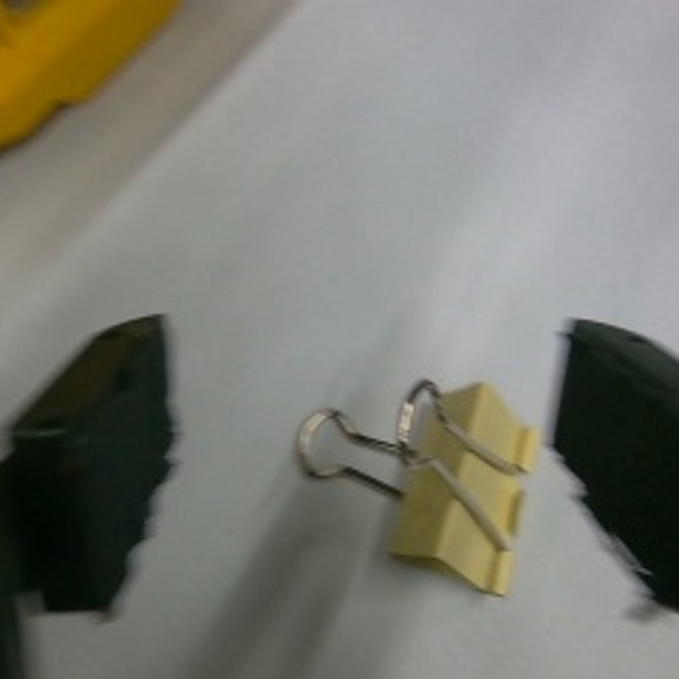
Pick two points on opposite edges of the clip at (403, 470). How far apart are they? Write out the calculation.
True size ≈ 5.6 cm
Edge pixels: (298, 448), (523, 496)
Size in pixels = √((523 - 298)² + (496 - 448)²) = 230 px
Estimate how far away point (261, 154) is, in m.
0.187
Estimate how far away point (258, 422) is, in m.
0.154
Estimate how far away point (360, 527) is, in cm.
14.6
